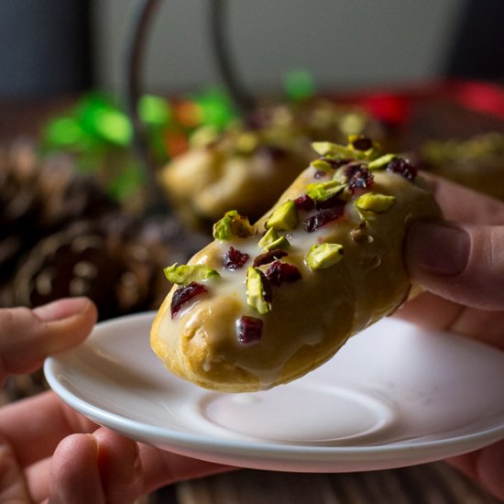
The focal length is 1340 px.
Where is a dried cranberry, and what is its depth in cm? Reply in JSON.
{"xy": [323, 217], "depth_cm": 30.1}
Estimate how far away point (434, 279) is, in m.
0.314
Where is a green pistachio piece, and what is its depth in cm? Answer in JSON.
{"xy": [189, 273], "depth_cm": 29.6}
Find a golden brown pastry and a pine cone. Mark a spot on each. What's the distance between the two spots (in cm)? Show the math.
Golden brown pastry: at (294, 275), depth: about 29.0 cm
Pine cone: at (103, 265), depth: about 46.9 cm
Difference in the image plane: about 6.1 cm
Depth difference = 46.9 - 29.0 = 17.9 cm
Total distance = sqrt(difference in the image plane^2 + depth difference^2) = sqrt(6.1^2 + 17.9^2) = 18.9 cm
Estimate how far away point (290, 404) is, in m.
0.336
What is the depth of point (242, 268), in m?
0.295
